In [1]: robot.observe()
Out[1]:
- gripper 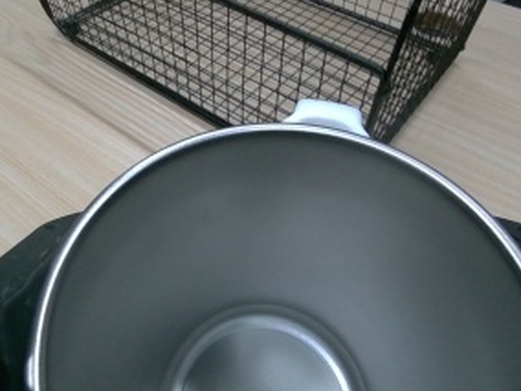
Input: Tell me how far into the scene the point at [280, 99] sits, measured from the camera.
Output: 32.5 cm.
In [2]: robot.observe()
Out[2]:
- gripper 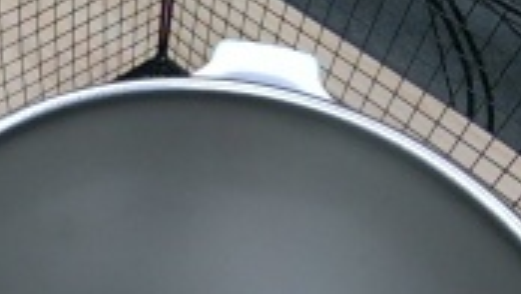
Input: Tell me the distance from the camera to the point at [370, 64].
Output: 51.4 cm.
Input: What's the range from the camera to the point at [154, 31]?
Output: 49.2 cm.
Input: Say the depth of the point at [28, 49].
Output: 45.3 cm.
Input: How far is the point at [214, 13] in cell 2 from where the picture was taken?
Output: 51.5 cm.
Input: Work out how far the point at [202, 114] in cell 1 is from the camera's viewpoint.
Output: 30.8 cm.
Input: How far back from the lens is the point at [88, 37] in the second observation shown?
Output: 47.3 cm.
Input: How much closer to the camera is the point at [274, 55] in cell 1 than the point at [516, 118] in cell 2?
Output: 115.9 cm.
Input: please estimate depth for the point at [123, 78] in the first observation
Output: 34.0 cm.
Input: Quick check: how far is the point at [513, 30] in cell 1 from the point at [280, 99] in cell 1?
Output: 26.7 cm.
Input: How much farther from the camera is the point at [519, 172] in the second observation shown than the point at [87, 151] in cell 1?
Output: 18.6 cm.
